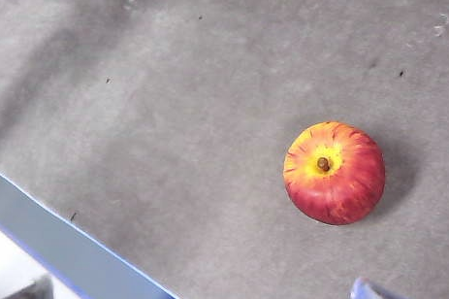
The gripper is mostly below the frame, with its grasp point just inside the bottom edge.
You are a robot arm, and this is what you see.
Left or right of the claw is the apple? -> Right.
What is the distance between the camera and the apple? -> 11.6 inches.
